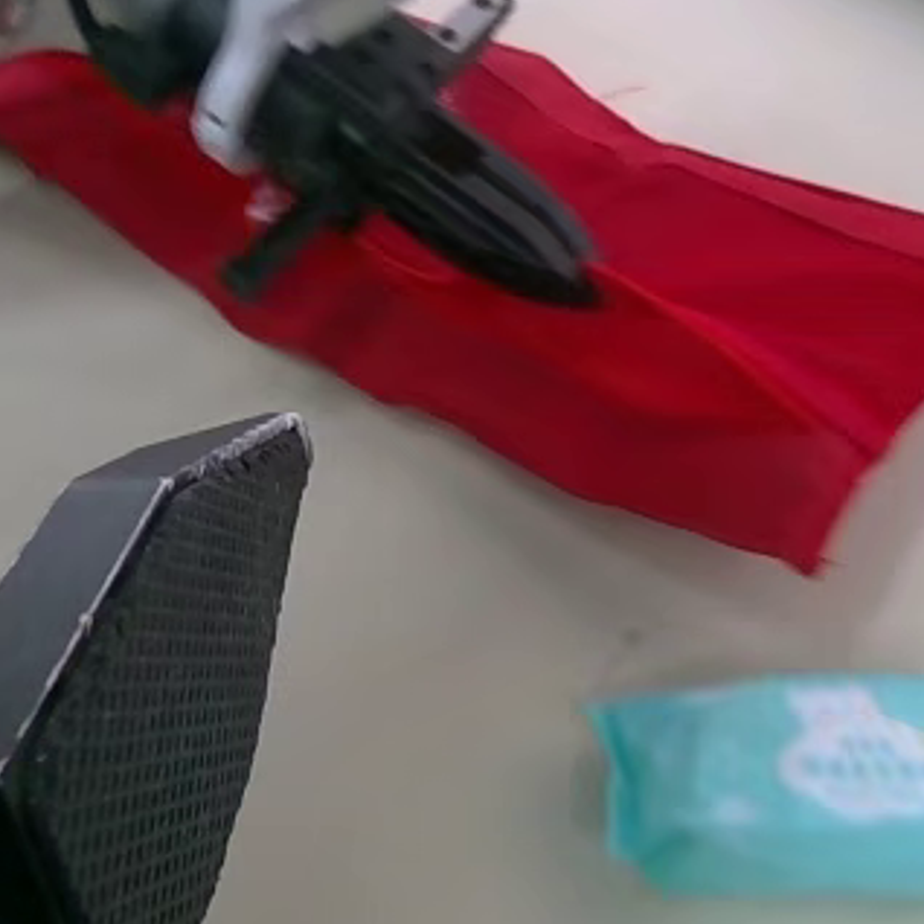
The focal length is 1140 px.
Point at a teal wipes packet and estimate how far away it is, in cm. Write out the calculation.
Location: (785, 783)
Edges: (826, 675), (826, 893)
Span in the image = 893 - 675 = 218 px
True span ≈ 4.6 cm
Depth = focal length · true span / span in the image = 1140 · 4.6 / 218 = 24.1 cm
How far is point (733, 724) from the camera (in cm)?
24.7
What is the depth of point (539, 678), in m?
0.276
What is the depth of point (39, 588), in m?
0.067
